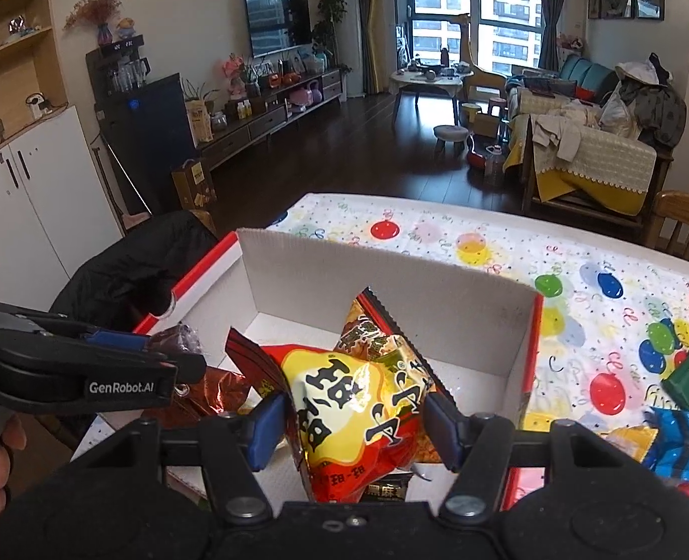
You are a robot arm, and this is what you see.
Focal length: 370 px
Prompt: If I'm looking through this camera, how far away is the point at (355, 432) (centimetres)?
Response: Around 12.0 cm

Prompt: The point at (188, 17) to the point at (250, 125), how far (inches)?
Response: Around 41.5 in

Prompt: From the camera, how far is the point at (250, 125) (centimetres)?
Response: Around 268.2 cm

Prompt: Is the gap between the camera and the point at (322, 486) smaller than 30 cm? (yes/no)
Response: Yes

